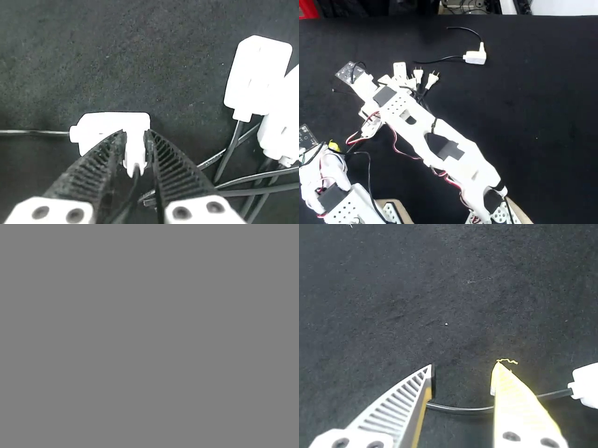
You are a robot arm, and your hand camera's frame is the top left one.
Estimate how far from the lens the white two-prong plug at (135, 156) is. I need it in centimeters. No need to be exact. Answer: 12 centimeters from the camera.
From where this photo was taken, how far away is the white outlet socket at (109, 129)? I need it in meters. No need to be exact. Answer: The camera is 0.14 meters from the white outlet socket at (109, 129).
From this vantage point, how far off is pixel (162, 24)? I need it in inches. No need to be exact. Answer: 6 inches or so.
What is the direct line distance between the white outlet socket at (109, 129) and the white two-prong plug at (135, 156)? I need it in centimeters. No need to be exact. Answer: ~3 centimeters
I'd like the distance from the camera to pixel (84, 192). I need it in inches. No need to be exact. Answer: Around 3 inches.
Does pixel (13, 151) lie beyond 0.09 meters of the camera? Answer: yes
